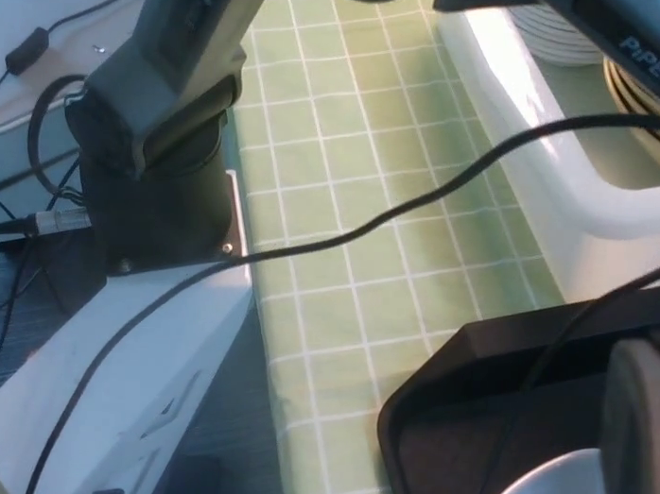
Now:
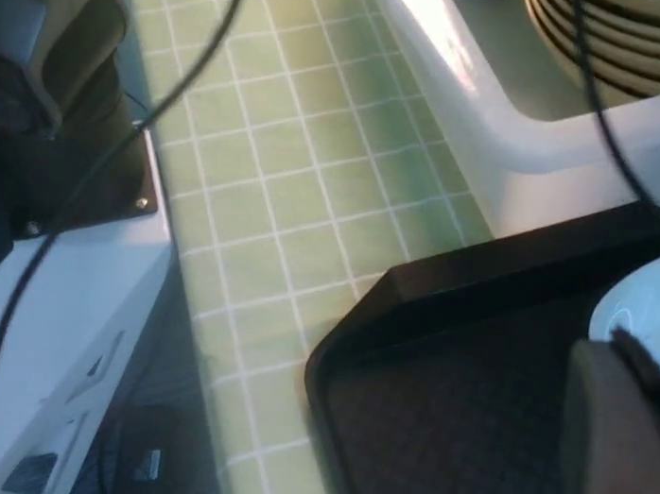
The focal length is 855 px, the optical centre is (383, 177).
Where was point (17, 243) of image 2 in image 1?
[110, 279]
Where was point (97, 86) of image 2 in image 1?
[196, 140]
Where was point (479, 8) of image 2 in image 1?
[556, 80]
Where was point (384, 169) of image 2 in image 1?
[459, 229]
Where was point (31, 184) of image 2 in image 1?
[128, 223]
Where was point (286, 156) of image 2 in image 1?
[364, 211]
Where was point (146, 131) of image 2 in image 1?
[234, 180]
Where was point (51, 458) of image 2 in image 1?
[118, 493]
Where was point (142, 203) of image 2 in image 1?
[227, 248]
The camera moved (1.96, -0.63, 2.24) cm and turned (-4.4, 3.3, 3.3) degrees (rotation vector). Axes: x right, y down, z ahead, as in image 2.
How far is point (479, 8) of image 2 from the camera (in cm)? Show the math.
Match in image 1: (556, 80)
Lens distortion: small
With the camera's turn undone = (556, 80) rotated by (4.4, -3.3, -3.3) degrees = (499, 6)
Parallax in x = 499 − 479 = 20 px
Pixels from centre = 499 − 383 = 116 px
Depth = (focal length × move right − pixels from centre × move ahead) / parallax = (855 × 1.96 − 116 × 2.24) / 20 = (1675.8 − 259.84) / 20 = 1415.96 / 20 = 70.8 cm
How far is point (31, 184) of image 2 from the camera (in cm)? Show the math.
Match in image 1: (128, 223)
Lens distortion: small
With the camera's turn undone = (128, 223) rotated by (4.4, -3.3, -3.3) degrees = (75, 174)
Parallax in x = 75 − 31 = 44 px
Pixels from centre = 75 − 383 = -308 px
Depth = (focal length × move right − pixels from centre × move ahead) / parallax = (855 × 1.96 − (-308) × 2.24) / 44 = (1675.8 − (-689.92)) / 44 = 2365.72 / 44 = 53.8 cm
